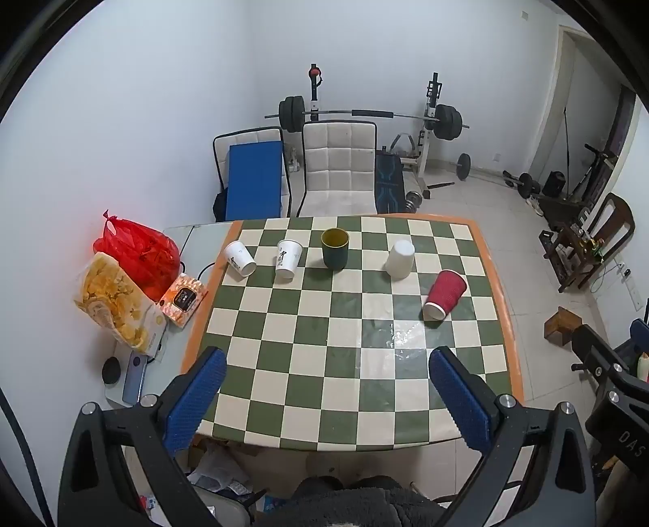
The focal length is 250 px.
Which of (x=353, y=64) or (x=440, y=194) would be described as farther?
(x=440, y=194)

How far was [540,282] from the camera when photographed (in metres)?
1.44

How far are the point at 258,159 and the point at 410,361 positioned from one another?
1141 millimetres

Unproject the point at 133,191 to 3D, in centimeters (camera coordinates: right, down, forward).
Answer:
(-66.7, -29.0, 63.5)

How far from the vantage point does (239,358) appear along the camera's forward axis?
54.4cm

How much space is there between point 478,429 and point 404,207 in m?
1.82

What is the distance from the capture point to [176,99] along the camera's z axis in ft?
2.40

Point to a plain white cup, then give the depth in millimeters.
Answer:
(400, 258), 606 millimeters

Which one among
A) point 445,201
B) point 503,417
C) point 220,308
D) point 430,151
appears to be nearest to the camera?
point 503,417

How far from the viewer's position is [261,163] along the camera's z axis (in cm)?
115.4

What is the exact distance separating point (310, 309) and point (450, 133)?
189.4 cm

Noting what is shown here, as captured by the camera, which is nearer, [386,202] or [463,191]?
[386,202]

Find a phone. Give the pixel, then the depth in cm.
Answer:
[136, 377], 49.6 cm

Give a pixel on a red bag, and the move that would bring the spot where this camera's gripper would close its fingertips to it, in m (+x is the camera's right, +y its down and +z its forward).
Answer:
(138, 253), offset (-0.523, -0.095, 0.420)

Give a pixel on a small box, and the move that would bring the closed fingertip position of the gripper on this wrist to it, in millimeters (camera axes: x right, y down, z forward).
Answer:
[185, 299], offset (-374, 29, 455)

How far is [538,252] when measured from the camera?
5.327 feet

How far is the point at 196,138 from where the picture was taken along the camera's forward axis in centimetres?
97.8

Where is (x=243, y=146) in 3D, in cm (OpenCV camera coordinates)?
(-43.4, -67.3, 113.2)

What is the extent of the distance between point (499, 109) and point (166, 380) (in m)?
3.11

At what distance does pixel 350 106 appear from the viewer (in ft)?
6.10

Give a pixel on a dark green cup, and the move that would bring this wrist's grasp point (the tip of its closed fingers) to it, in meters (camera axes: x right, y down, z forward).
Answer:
[335, 248], offset (0.022, -0.099, 0.469)

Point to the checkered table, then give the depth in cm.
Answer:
(345, 365), 53.1 cm

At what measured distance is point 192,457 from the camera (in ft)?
2.74
